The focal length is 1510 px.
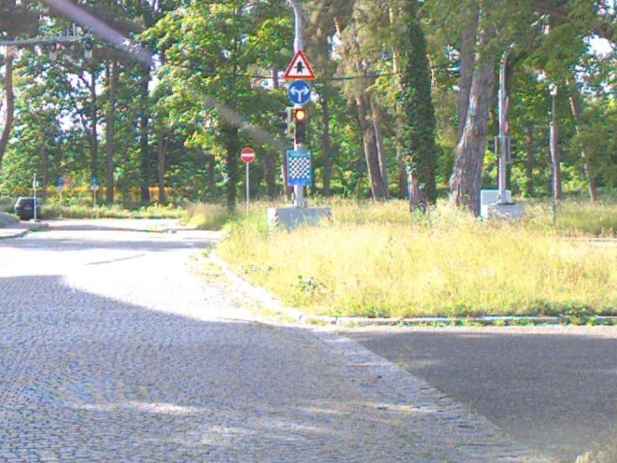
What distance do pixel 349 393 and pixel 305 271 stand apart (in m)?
10.3

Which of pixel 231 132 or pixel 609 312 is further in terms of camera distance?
pixel 231 132

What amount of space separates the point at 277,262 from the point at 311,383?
12.3m

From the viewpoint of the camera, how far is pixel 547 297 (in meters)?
19.3

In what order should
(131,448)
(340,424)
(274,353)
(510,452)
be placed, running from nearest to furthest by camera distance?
(131,448) < (510,452) < (340,424) < (274,353)

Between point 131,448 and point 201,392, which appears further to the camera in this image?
point 201,392

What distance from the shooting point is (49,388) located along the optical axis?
37.8 ft

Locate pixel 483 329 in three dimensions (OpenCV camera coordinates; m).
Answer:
(2.00, 1.06, 17.58)

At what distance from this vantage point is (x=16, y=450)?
872 centimetres

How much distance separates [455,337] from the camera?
53.7 ft

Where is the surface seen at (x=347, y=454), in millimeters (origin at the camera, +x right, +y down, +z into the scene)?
(227, 1267, 9129)

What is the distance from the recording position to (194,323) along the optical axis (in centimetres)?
1779

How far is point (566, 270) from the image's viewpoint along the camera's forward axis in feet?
68.9

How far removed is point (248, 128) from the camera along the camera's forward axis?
236 feet

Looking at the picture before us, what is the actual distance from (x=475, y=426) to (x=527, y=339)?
5413mm

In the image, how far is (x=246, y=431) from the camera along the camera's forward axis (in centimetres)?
971

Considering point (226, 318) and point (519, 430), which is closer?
point (519, 430)

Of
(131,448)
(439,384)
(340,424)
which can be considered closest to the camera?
(131,448)

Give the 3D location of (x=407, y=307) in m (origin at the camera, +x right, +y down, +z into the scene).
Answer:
(1.23, 0.90, 19.18)

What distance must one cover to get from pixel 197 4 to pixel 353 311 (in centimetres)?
4979

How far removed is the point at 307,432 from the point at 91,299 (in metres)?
12.2

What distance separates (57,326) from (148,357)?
11.6ft

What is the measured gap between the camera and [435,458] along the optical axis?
30.0ft
